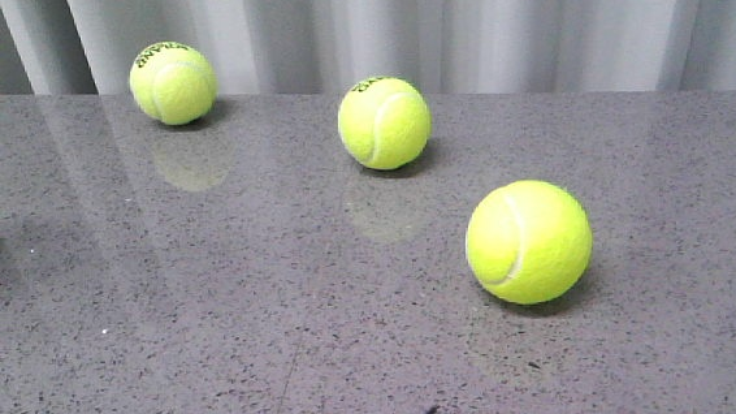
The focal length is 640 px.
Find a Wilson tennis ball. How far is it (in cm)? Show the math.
Location: (172, 76)
Endpoints: (156, 117), (191, 47)
Apparent size = √((191 − 156)² + (117 − 47)²) = 78 px
Actual size ≈ 6.4 cm
Depth = focal length × actual size ÷ apparent size = 640 × 6.4 ÷ 78 = 52.5 cm
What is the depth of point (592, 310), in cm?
35.6
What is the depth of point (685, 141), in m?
0.52
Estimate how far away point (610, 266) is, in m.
0.39
